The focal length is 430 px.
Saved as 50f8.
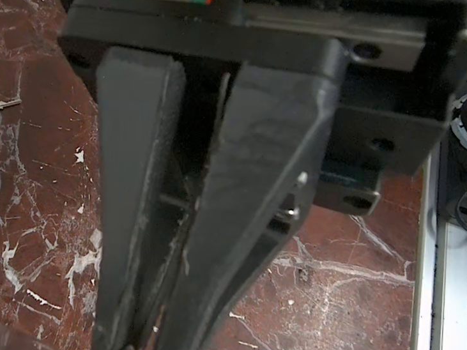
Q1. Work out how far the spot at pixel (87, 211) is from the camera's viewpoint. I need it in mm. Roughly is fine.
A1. About 370mm.

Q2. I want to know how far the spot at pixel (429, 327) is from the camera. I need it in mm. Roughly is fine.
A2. Looks like 418mm.

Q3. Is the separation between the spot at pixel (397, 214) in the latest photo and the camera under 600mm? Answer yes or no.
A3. Yes

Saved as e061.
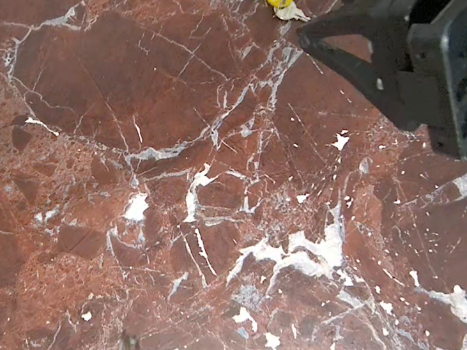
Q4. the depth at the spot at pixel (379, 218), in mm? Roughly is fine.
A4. Its depth is about 348mm.

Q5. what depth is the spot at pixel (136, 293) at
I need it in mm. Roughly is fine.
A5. It's roughly 298mm from the lens.

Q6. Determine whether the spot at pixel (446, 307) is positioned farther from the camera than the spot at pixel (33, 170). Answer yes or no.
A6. Yes

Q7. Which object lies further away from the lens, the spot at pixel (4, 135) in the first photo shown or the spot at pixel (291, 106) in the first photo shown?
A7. Looks like the spot at pixel (4, 135) in the first photo shown.

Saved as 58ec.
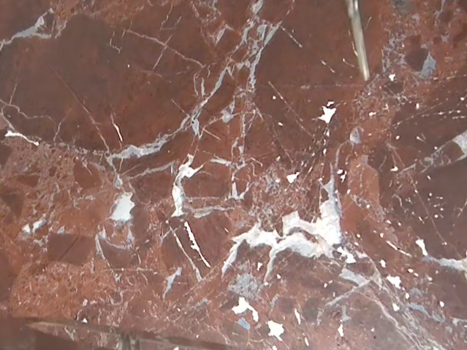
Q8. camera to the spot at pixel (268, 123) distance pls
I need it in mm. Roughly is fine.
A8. 325mm.

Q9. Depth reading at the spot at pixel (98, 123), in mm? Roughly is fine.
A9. I'd estimate 304mm.

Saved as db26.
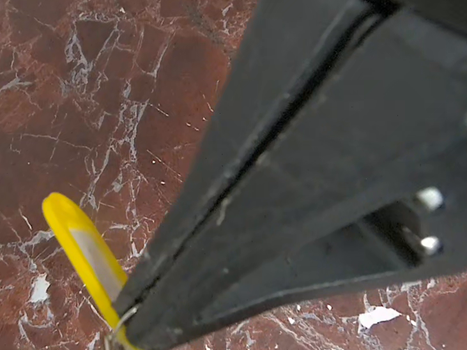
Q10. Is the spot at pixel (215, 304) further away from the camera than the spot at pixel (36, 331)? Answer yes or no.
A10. No

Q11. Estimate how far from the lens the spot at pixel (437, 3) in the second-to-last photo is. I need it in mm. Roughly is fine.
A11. That's 358mm.

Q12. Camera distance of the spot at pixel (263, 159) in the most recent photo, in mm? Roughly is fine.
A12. That's 84mm.

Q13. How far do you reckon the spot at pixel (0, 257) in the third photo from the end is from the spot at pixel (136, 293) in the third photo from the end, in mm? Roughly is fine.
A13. It's about 100mm.

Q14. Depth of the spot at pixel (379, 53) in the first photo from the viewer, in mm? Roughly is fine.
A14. Its depth is about 109mm.

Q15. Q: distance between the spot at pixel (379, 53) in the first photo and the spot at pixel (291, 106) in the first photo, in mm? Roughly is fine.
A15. About 28mm apart.

